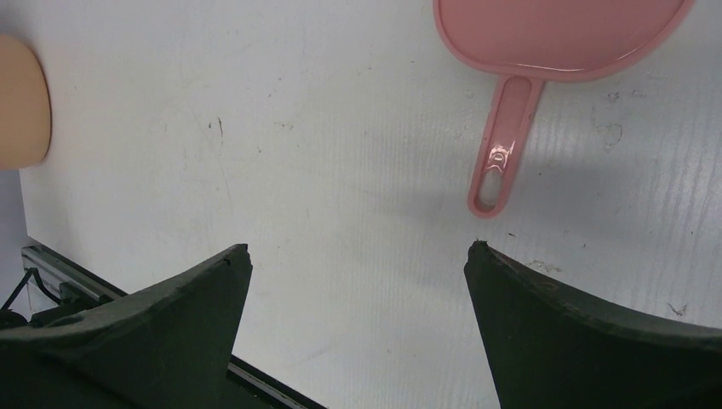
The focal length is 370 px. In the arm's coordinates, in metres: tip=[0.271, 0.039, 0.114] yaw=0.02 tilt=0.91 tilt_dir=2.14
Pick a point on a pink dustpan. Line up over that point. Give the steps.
Pink dustpan: at (550, 40)
Going straight down, the gripper lands at: (447, 217)
Offset right in the picture ≈ 0.053 m
Offset up in the picture ≈ 0.096 m
Picture right, in the arm's axes = (cos(yaw), sin(yaw)) = (cos(0.02), sin(0.02)) = (1.000, 0.020)
Picture up, in the arm's axes = (-sin(yaw), cos(yaw)) = (-0.020, 1.000)
Move = offset right * picture right + offset up * picture up = 0.053 * (1.000, 0.020) + 0.096 * (-0.020, 1.000) = (0.051, 0.097) m
Target = tip + move = (0.271, 0.039) + (0.051, 0.097) = (0.322, 0.136) m
Length of the move = sqrt(0.051^2 + 0.097^2) = 0.110 m
Lined up before the move (within 0.02 m)? 0.110 >= 0.02, so no
